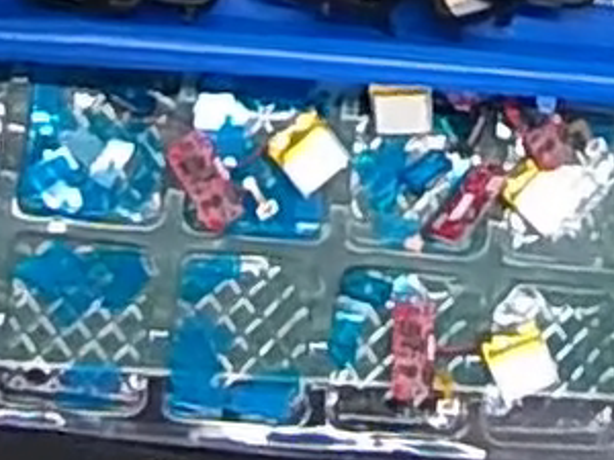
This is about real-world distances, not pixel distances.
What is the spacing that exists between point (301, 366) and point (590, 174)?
109 millimetres

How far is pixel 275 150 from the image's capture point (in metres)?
0.386

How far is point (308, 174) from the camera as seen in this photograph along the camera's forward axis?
15.37 inches

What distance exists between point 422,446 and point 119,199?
0.118m

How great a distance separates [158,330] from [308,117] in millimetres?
78

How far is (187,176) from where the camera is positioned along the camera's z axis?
37.9cm

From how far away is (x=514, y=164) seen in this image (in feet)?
1.324

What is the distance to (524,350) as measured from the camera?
0.402 metres

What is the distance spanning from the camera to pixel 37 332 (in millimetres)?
387

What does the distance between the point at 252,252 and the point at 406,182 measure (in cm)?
5.3

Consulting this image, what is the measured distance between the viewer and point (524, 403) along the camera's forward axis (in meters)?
0.409

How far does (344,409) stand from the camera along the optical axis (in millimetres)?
400

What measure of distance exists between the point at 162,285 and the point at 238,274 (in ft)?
0.076

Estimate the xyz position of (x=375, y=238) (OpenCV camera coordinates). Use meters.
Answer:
(0.021, 0.002, 0.399)

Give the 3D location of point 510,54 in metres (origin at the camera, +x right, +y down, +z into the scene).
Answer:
(0.062, -0.053, 0.389)

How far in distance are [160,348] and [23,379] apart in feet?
0.136

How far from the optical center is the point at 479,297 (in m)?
0.398

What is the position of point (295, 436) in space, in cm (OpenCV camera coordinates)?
(-0.3, 6.1, 38.8)
